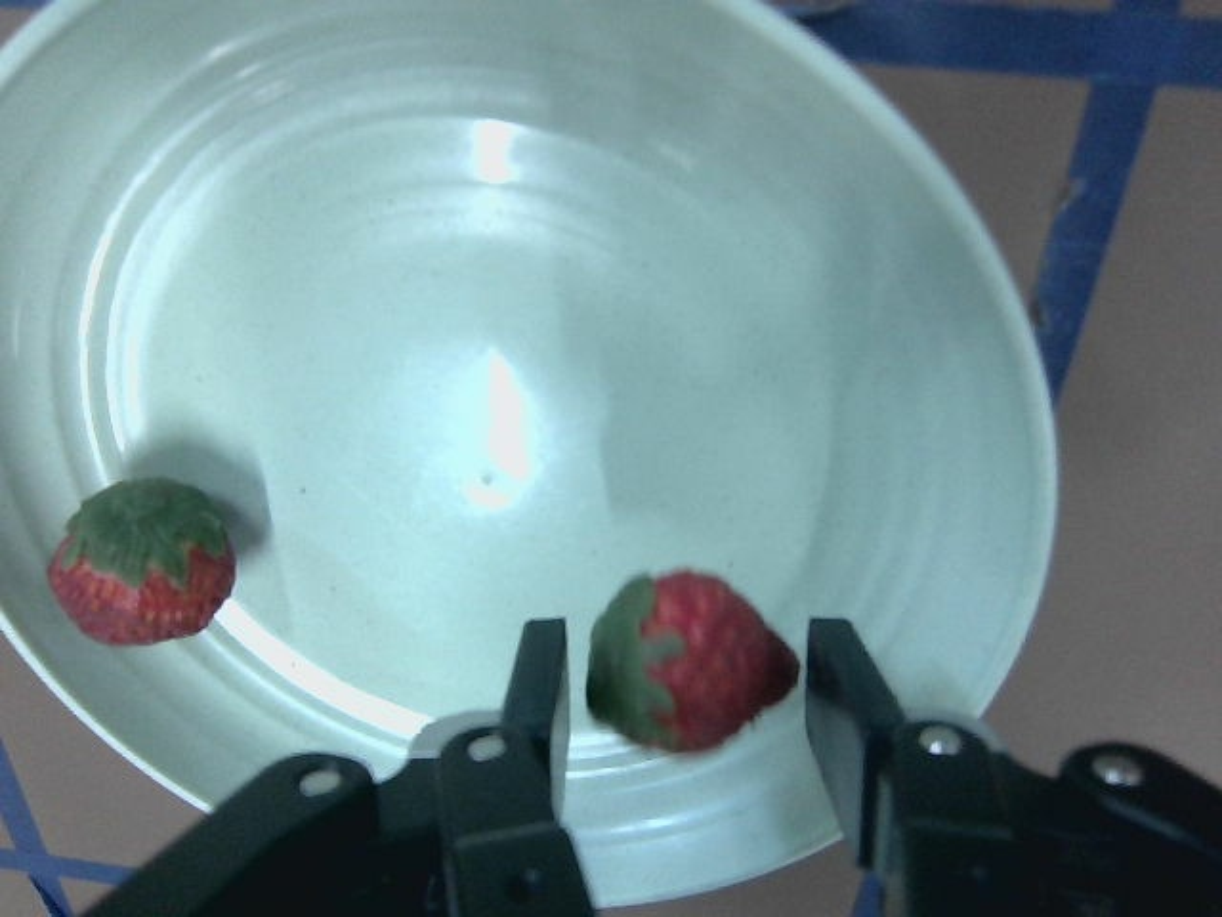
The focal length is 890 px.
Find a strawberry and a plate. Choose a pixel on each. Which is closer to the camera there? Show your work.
Strawberry: pixel (690, 663), depth ≈ 13.5 cm
Plate: pixel (520, 306), depth ≈ 17.1 cm
Depths: 13.5 < 17.1
Closer to the camera: strawberry
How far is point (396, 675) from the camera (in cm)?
21.7
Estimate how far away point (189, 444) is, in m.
0.192
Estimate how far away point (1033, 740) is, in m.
0.215
